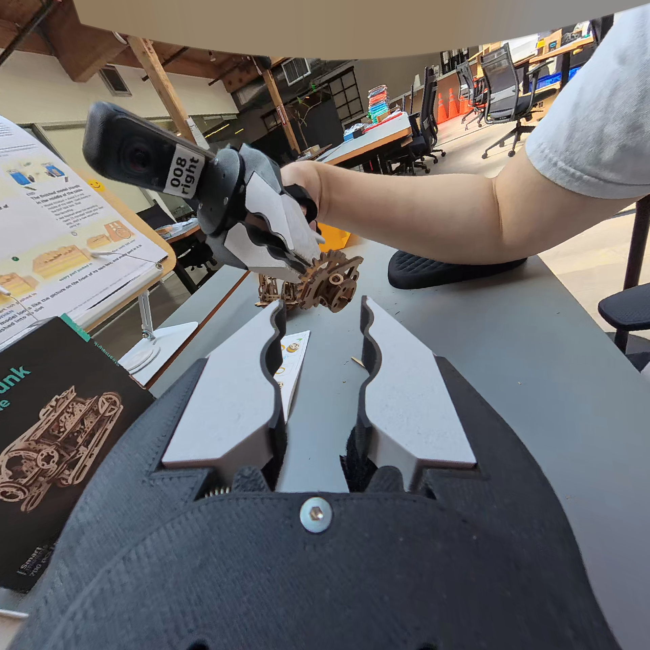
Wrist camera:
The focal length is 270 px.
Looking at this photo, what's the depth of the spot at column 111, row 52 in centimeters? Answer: As far as I can tell, the spot at column 111, row 52 is 363.5 cm from the camera.
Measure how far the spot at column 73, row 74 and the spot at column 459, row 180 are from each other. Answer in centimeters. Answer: Going straight from the spot at column 73, row 74 to the spot at column 459, row 180 covers 615.7 cm.
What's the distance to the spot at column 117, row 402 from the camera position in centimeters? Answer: The image puts the spot at column 117, row 402 at a depth of 33.4 cm.
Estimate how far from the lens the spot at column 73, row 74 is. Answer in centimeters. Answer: The spot at column 73, row 74 is at a depth of 386.5 cm.
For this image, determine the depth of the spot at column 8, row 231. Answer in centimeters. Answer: In camera coordinates, the spot at column 8, row 231 has a depth of 37.0 cm.
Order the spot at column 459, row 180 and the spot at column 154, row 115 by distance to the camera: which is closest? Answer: The nearer to the camera, of the spot at column 459, row 180 and the spot at column 154, row 115, is the spot at column 459, row 180.
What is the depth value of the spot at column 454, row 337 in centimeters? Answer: The distance from the camera to the spot at column 454, row 337 is 29.8 cm.
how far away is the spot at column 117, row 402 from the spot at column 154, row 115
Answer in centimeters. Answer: The 3D distance between the spot at column 154, row 115 and the spot at column 117, row 402 comes to 664.7 cm.
